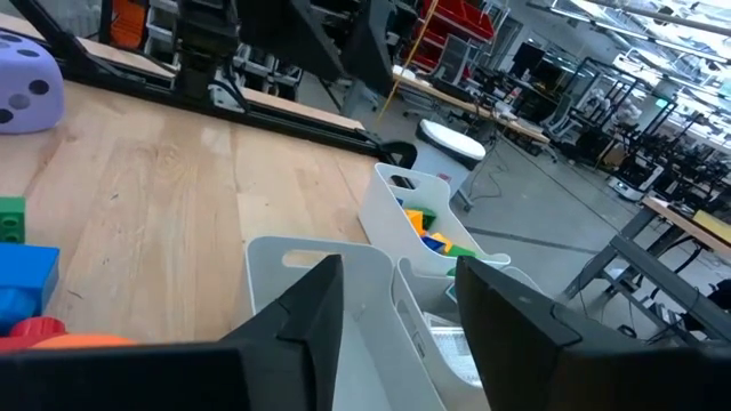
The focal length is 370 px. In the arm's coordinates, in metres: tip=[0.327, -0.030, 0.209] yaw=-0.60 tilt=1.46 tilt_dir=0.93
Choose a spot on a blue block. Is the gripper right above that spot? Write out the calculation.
Blue block: at (29, 262)
Going straight down, the gripper lands: below the picture
Offset right in the picture: about -0.194 m
Offset up in the picture: about 0.113 m
Picture right, in the arm's axes = (cos(yaw), sin(yaw)) = (cos(-0.60), sin(-0.60)) = (0.825, -0.565)
Picture up, in the arm's axes = (-sin(yaw), cos(yaw)) = (0.565, 0.825)
Move = offset right * picture right + offset up * picture up = -0.194 * (0.825, -0.565) + 0.113 * (0.565, 0.825) = (-0.096, 0.203) m
Target = tip + move = (0.327, -0.030) + (-0.096, 0.203) = (0.231, 0.173) m
Length of the move = sqrt((-0.096)^2 + 0.203^2) = 0.225 m
Lined up (within 0.02 m)? 0.225 >= 0.02, so no
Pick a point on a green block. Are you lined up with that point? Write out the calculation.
Green block: at (11, 203)
Going straight down, the gripper lands: below the picture
Offset right in the picture: about -0.239 m
Offset up in the picture: about 0.158 m
Picture right, in the arm's axes = (cos(yaw), sin(yaw)) = (cos(-0.60), sin(-0.60)) = (0.825, -0.565)
Picture up, in the arm's axes = (-sin(yaw), cos(yaw)) = (0.565, 0.825)
Move = offset right * picture right + offset up * picture up = -0.239 * (0.825, -0.565) + 0.158 * (0.565, 0.825) = (-0.108, 0.265) m
Target = tip + move = (0.327, -0.030) + (-0.108, 0.265) = (0.219, 0.235) m
Length of the move = sqrt((-0.108)^2 + 0.265^2) = 0.286 m
Lined up (within 0.02 m)? 0.286 >= 0.02, so no
